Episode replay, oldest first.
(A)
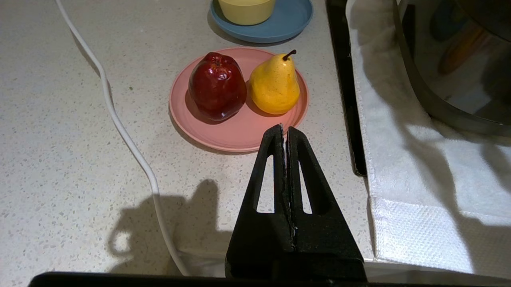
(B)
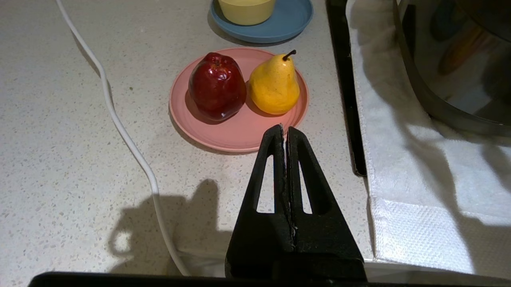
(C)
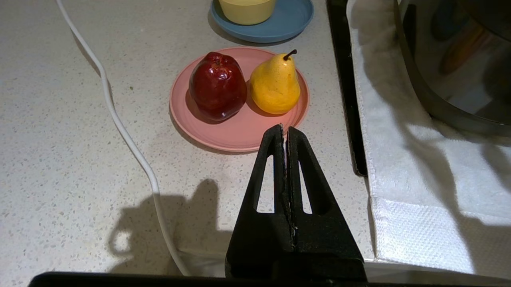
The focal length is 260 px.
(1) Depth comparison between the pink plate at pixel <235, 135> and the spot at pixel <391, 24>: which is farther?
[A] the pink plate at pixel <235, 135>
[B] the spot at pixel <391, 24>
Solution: [B]
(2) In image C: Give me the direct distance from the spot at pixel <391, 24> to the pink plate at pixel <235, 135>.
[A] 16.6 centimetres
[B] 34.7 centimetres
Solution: [B]
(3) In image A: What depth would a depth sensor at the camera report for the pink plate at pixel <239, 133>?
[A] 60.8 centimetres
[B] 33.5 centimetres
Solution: [B]
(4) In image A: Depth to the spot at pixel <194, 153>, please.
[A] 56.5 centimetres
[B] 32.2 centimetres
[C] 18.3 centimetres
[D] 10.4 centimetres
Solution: [B]
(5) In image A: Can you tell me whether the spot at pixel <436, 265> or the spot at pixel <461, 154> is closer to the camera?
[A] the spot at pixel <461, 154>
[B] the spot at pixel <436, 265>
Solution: [B]
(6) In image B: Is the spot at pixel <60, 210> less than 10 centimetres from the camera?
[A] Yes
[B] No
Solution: [B]
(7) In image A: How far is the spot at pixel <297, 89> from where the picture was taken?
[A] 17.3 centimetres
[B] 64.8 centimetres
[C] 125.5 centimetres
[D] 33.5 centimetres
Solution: [D]
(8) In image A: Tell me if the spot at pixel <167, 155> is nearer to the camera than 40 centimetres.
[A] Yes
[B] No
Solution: [A]
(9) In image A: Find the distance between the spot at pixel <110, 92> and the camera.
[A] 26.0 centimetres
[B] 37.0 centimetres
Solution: [B]
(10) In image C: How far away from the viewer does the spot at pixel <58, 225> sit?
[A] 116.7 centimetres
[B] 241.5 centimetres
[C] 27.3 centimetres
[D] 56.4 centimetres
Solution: [C]
